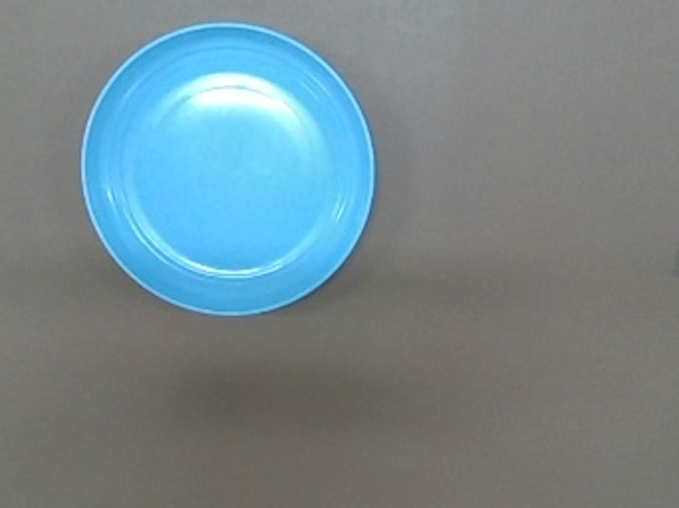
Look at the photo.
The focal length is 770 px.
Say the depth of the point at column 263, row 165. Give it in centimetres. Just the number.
53.3
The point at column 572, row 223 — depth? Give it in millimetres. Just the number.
557
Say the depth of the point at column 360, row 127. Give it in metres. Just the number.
0.516
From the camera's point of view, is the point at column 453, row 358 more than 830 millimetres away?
no
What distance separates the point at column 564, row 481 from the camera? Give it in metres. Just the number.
0.591
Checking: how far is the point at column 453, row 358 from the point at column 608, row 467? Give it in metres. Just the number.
0.151
